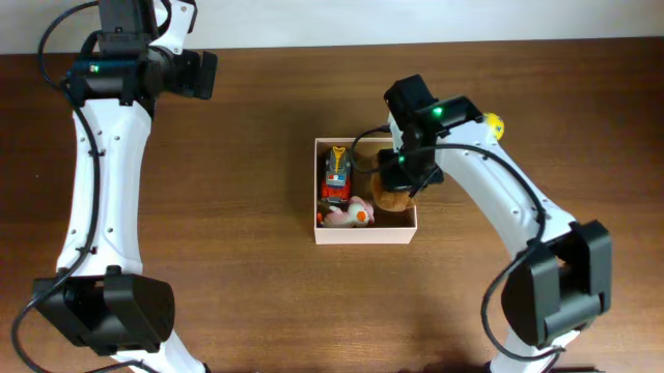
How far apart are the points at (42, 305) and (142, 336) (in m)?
0.10
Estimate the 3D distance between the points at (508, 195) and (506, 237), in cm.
4.7
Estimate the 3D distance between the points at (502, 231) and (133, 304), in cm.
38.1
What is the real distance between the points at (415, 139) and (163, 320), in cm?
36.1
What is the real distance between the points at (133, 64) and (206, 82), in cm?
20.4
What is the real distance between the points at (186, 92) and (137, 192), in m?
0.23
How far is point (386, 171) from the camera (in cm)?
75.2
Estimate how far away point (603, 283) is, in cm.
47.4
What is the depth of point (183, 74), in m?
0.67
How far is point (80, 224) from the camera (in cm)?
44.5
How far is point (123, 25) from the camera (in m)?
0.53
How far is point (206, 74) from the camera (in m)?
0.69
